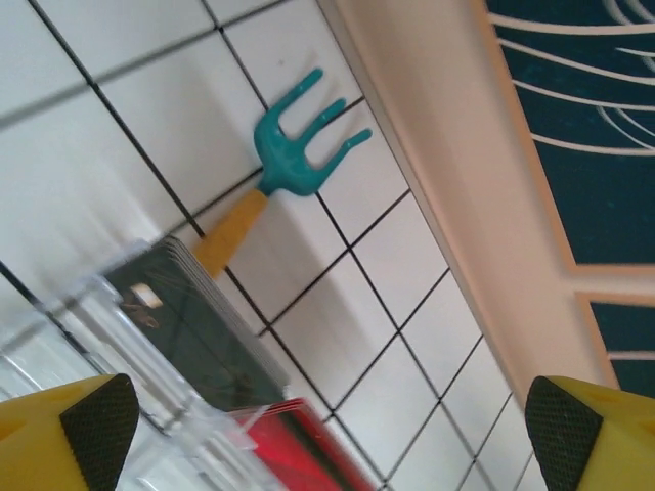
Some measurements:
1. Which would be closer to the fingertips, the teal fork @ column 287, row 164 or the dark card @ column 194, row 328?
The dark card
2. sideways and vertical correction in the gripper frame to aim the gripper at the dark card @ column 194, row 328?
5.8 cm to the left, 3.7 cm down
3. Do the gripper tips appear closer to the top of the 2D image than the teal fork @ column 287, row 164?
No
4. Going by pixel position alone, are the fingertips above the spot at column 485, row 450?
Yes
